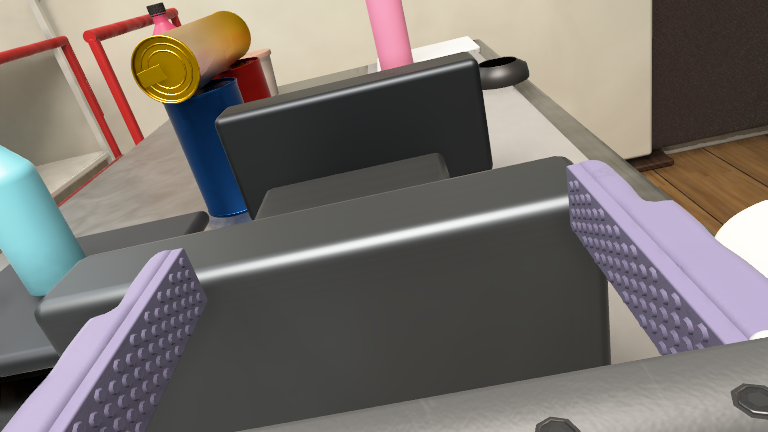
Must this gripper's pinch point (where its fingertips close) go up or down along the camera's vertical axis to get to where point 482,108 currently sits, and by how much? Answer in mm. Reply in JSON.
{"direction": "up", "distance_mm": 85}

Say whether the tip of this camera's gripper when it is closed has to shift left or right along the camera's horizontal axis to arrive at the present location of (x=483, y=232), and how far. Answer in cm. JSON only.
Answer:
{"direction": "right", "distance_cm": 3.4}

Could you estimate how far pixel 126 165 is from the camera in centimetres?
84.9

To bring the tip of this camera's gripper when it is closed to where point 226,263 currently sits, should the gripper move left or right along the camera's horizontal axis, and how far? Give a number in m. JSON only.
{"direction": "left", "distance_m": 0.051}

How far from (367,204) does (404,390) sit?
0.07 metres

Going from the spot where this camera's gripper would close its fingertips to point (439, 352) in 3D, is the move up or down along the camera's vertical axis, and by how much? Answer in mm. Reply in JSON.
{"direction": "down", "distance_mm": 43}

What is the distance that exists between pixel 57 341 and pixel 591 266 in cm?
18.7

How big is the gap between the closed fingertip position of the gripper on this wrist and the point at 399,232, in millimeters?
19

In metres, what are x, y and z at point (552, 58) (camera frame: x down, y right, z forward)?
(-0.559, 0.598, 1.851)

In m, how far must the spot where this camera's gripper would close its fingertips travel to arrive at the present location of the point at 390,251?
0.02

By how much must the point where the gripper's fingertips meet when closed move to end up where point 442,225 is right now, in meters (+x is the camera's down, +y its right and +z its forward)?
(-0.003, 0.021, 0.016)

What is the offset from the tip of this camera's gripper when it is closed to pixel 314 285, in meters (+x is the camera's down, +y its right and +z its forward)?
(0.017, -0.021, 0.023)

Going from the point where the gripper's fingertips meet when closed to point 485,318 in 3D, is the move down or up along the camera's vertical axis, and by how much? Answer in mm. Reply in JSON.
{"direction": "down", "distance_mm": 30}

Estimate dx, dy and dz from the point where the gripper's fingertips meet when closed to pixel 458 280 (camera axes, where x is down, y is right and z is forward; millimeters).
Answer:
(16, 27, 23)

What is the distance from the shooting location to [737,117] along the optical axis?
1978 mm

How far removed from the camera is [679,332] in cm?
9.3

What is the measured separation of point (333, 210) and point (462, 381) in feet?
0.26

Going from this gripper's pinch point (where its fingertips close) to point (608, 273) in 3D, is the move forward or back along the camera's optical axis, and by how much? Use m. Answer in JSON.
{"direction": "back", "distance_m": 0.029}

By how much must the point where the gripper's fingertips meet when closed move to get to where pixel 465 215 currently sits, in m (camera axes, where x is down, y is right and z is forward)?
(-0.006, 0.029, 0.017)

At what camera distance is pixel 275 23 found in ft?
5.86
